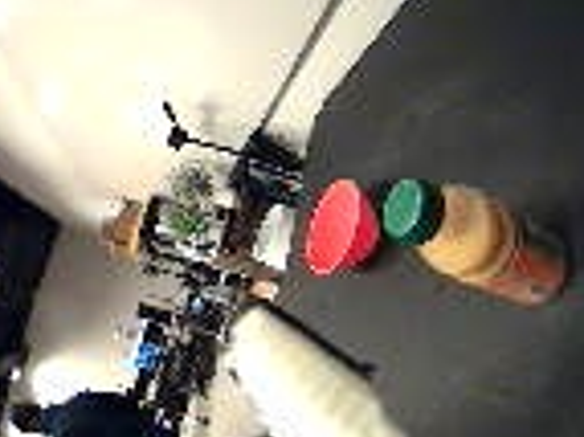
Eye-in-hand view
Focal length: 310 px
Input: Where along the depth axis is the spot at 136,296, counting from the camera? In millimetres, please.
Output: It's about 5551 millimetres away.
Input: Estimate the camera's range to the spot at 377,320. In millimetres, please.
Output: Close to 506 millimetres.
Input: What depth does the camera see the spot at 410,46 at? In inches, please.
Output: Roughly 24.8 inches.
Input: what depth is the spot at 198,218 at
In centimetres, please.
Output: I'd estimate 170.6 centimetres.
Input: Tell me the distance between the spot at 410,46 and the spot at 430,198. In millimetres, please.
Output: I'd say 585 millimetres.
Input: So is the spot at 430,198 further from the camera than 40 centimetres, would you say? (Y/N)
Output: N.
